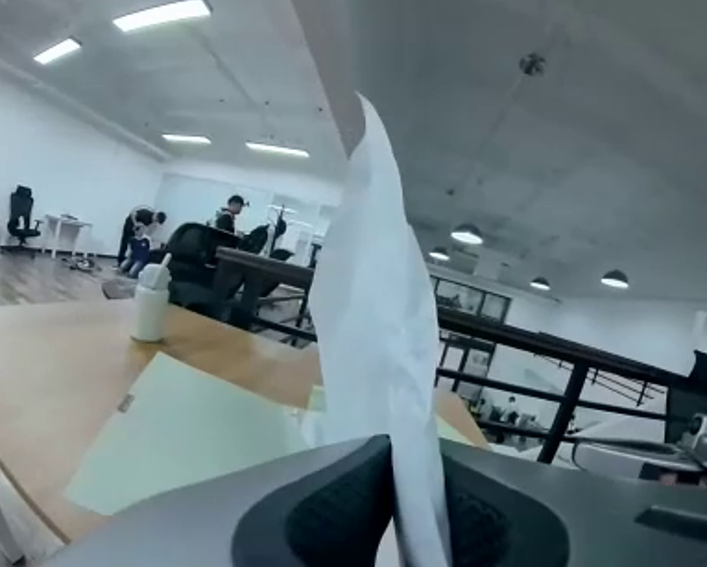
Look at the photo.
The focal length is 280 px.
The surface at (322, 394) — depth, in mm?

approx. 513 millimetres

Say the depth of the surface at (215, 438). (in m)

approx. 0.332 metres

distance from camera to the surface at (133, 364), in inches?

approx. 19.3 inches

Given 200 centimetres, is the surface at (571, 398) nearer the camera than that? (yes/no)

yes

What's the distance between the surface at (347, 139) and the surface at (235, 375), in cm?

approx. 232.8 centimetres

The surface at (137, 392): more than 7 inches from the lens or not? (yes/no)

yes

